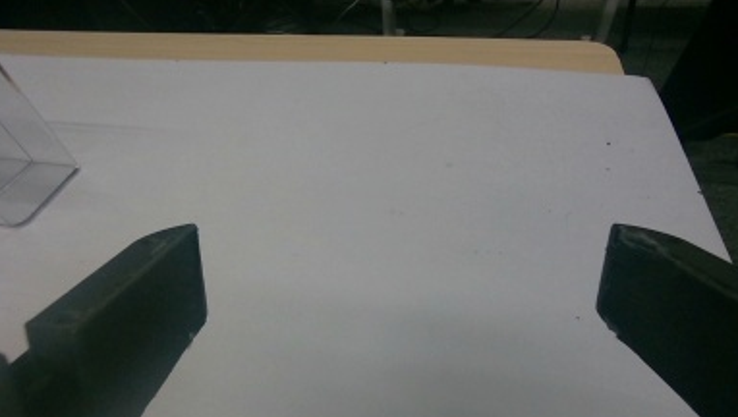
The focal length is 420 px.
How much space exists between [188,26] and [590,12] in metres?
1.59

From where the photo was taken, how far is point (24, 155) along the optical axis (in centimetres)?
26.5

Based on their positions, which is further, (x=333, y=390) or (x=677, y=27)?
(x=677, y=27)

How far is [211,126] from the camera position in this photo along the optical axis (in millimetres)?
310

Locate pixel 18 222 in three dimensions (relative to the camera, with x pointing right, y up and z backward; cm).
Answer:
(-21.6, -0.9, -25.2)

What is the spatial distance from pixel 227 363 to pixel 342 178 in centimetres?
12.5

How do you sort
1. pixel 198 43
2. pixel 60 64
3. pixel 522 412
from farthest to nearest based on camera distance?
pixel 198 43 → pixel 60 64 → pixel 522 412

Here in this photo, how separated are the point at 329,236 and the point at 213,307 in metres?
0.07

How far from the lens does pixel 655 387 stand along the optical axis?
0.17 metres

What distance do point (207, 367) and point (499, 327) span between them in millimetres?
131

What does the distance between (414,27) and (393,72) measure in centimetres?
161.9

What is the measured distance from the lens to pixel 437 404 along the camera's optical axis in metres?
0.17

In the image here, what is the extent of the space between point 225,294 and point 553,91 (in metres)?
0.26

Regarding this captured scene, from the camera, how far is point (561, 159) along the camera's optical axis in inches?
10.14

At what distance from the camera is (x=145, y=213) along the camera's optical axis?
9.95 inches

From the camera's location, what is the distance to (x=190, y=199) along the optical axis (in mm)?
258

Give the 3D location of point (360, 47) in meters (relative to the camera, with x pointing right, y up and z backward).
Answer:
(-0.009, 0.161, -0.420)

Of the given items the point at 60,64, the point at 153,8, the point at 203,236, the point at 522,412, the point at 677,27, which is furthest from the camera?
the point at 677,27

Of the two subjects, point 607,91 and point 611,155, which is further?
point 607,91

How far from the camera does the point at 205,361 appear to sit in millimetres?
185

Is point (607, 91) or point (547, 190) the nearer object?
point (547, 190)

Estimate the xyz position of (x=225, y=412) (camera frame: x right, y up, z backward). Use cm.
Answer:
(-5.9, -8.4, -17.0)

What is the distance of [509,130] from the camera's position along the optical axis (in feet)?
0.92
